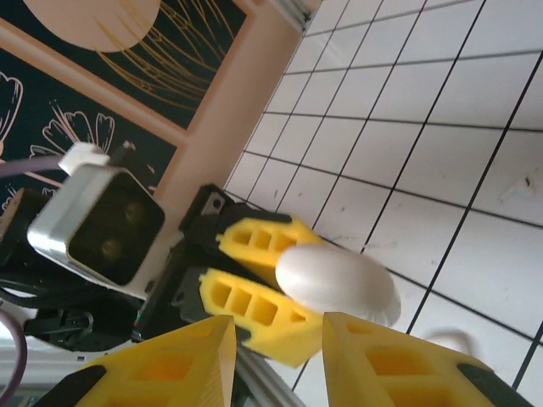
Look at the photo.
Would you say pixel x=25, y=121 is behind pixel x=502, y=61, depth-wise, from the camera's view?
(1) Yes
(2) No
1
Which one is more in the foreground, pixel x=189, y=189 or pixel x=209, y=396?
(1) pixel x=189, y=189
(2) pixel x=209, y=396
2
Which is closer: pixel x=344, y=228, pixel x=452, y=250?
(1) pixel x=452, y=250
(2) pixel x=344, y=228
1
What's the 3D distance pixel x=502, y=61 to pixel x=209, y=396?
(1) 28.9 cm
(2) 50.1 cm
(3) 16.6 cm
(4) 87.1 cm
2
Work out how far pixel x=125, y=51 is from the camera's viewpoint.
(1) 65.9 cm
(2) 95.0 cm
1
